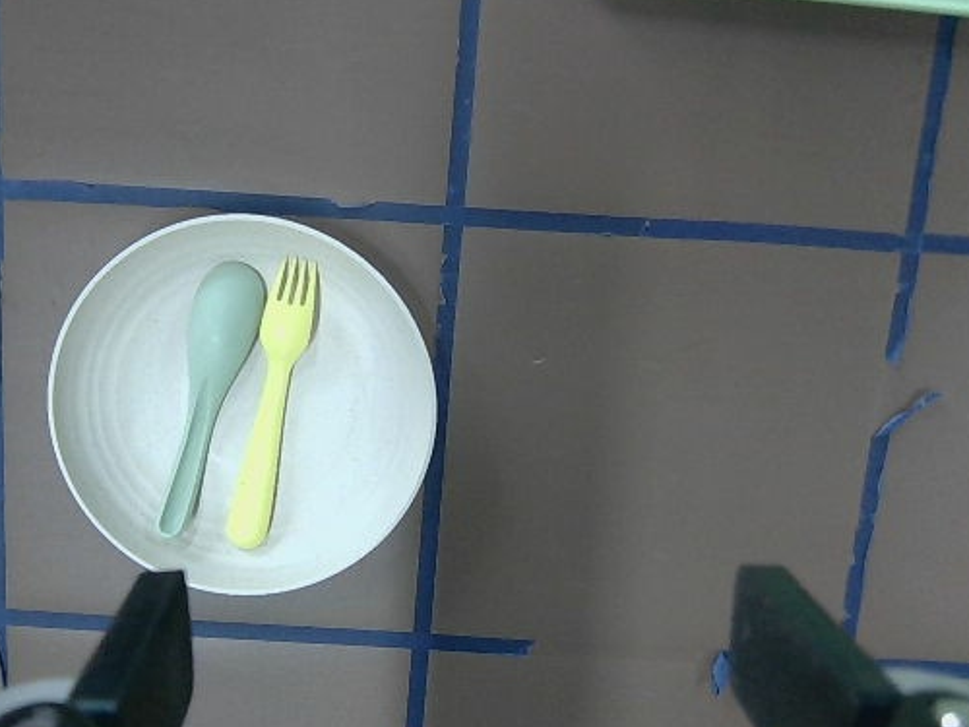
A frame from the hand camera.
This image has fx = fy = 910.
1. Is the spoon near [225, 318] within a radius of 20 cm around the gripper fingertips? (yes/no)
No.
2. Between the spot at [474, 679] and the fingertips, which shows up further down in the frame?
The spot at [474, 679].
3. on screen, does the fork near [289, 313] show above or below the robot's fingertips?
Above.
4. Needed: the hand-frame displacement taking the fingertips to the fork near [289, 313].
Left: 7.2 cm, then up: 0.5 cm, then forward: 31.0 cm.
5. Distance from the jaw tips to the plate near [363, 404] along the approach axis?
32.3 cm.
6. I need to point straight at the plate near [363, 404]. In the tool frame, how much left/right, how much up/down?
Left: 3.5 cm, then down: 4.5 cm.
